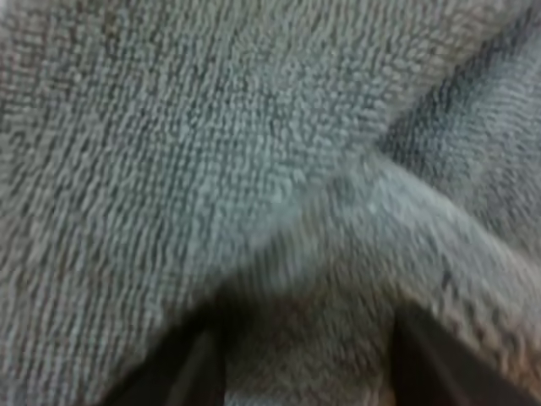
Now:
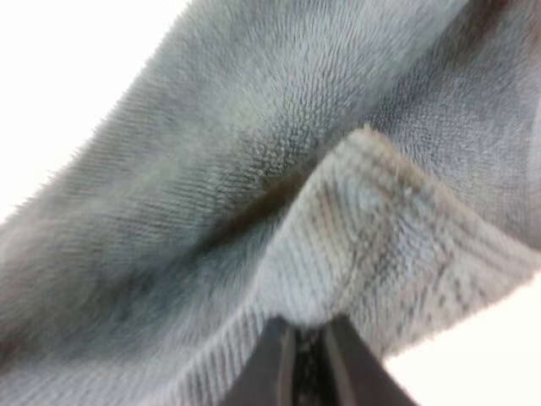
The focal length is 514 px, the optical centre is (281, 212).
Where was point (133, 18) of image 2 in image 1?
out of view
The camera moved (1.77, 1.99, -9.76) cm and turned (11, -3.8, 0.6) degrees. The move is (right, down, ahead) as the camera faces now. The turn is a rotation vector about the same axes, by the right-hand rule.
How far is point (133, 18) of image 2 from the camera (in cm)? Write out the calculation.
Match in image 1: out of view, so can't triangulate
Estimated depth ~ 19.0 cm
